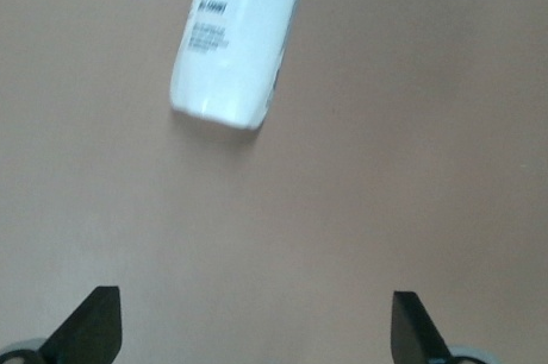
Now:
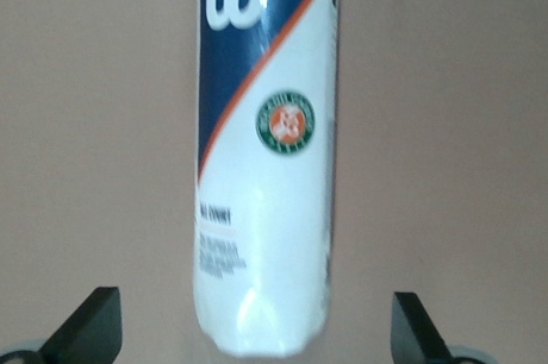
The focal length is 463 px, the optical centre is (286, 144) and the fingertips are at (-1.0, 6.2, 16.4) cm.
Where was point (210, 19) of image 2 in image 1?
out of view
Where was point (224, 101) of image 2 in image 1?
out of view
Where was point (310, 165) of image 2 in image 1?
out of view
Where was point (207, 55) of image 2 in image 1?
out of view
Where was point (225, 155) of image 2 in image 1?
out of view
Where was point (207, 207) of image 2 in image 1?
[207, 2]
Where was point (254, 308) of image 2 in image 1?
[223, 81]
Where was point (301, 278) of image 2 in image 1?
[262, 70]
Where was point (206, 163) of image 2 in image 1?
out of view
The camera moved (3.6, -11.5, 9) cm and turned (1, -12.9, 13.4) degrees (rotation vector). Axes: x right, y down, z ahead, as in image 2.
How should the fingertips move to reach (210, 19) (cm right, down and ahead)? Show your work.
Same point in image 1: out of view, so can't triangulate
Estimated depth: about 22.2 cm
Right of the camera = (x - centre x) * depth / focal length = (210 - 286) * 22.2 / 463 = -3.6 cm
Down from the camera = (y - centre y) * depth / focal length = (19 - 144) * 22.2 / 463 = -6.0 cm
From the fingertips = (right, down, depth) - fingertips = (-3.6, -6.0, 22.2) - (-1.0, 6.2, 16.4) = (-2.6, -12.2, 5.8) cm
If I closed now, would that point be between the fingertips? no
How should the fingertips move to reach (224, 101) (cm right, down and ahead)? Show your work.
Same point in image 1: out of view, so can't triangulate
Estimated depth: about 21.9 cm
Right of the camera = (x - centre x) * depth / focal length = (224 - 286) * 21.9 / 463 = -2.9 cm
Down from the camera = (y - centre y) * depth / focal length = (101 - 144) * 21.9 / 463 = -2.0 cm
From the fingertips = (right, down, depth) - fingertips = (-2.9, -2.0, 21.9) - (-1.0, 6.2, 16.4) = (-1.9, -8.2, 5.5) cm
If I closed now, would that point be between the fingertips? no
